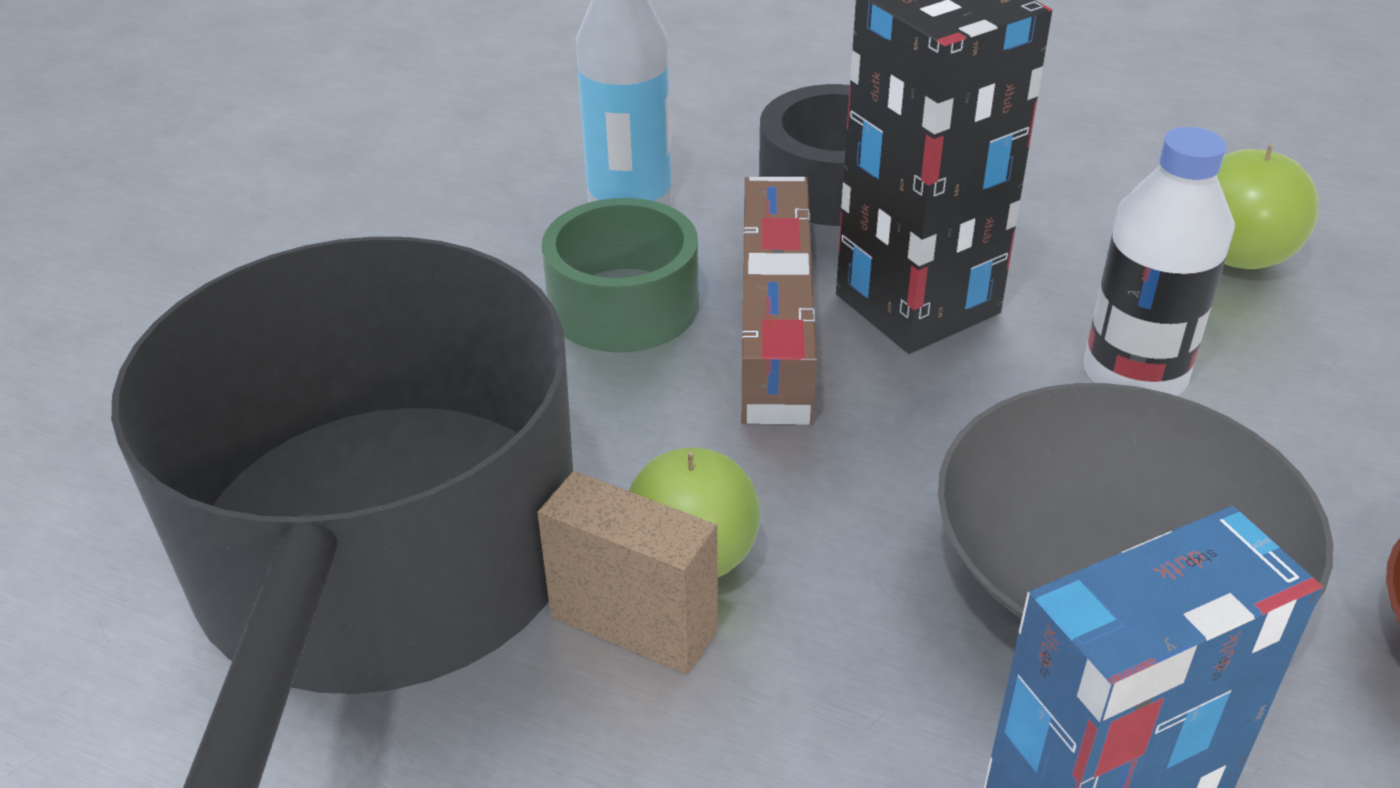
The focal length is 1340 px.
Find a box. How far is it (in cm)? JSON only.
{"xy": [630, 570], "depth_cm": 58.5}
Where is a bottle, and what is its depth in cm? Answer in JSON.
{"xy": [1162, 268], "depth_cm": 69.5}
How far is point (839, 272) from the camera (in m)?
0.818
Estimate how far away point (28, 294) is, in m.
0.842
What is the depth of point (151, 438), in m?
0.627
